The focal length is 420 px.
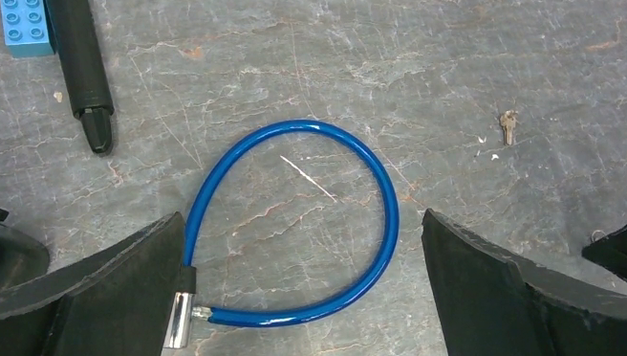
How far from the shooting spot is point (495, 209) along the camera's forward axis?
17.94 inches

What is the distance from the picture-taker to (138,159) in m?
0.35

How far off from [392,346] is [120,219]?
0.848 feet

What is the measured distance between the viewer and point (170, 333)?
0.30 m

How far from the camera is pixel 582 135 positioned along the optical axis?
537 mm

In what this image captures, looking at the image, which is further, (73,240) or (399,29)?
(399,29)

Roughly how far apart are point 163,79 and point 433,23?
1.098 feet

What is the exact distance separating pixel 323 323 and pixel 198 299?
4.28 inches

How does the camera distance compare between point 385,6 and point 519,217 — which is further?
point 385,6

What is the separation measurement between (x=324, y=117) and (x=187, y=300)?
218 millimetres

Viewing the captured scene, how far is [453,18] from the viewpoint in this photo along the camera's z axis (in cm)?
52.9

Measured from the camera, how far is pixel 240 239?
361 mm

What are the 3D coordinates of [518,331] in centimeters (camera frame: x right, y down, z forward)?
(4.1, 3.1, 8.3)

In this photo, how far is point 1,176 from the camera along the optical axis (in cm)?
31.8

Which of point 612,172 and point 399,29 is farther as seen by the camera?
point 612,172

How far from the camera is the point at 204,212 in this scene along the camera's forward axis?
13.69 inches

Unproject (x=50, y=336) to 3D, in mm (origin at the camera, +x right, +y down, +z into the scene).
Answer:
(-45, 27, 71)
